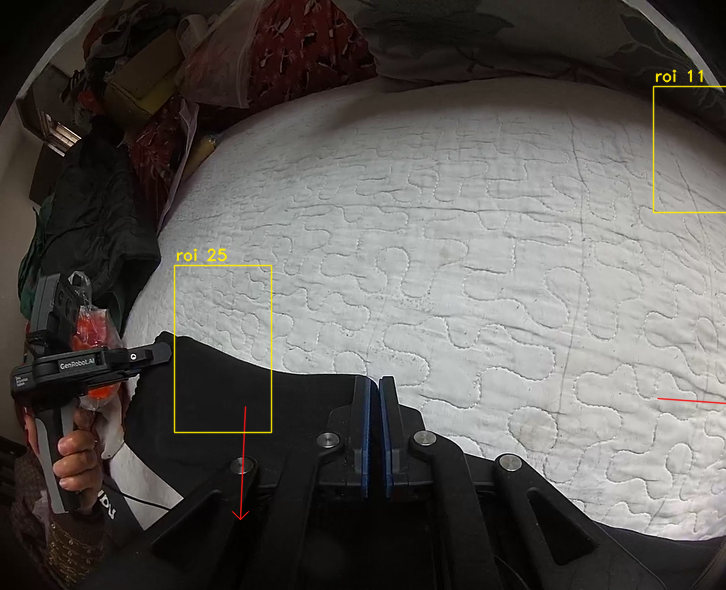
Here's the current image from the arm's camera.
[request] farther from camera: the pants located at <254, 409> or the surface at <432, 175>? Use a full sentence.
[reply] In terms of distance to the camera, between the pants located at <254, 409> and the surface at <432, 175> the larger belongs to the surface at <432, 175>.
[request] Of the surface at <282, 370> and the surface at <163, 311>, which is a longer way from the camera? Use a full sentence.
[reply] Of the two, the surface at <282, 370> and the surface at <163, 311>, the farther is the surface at <163, 311>.
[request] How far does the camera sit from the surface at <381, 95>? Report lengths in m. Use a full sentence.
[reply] The surface at <381, 95> is at a depth of 0.244 m.
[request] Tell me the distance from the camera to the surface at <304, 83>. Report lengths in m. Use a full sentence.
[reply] The z-distance from the camera to the surface at <304, 83> is 0.358 m.
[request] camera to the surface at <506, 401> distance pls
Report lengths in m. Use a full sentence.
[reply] Judging by eye, the surface at <506, 401> is 0.106 m from the camera.
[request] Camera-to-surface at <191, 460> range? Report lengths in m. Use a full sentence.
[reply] The scene depth at the surface at <191, 460> is 0.143 m.
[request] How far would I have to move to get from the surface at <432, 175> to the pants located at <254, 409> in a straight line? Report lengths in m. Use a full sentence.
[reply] Taking depth into account, the surface at <432, 175> and the pants located at <254, 409> are 0.176 m apart.
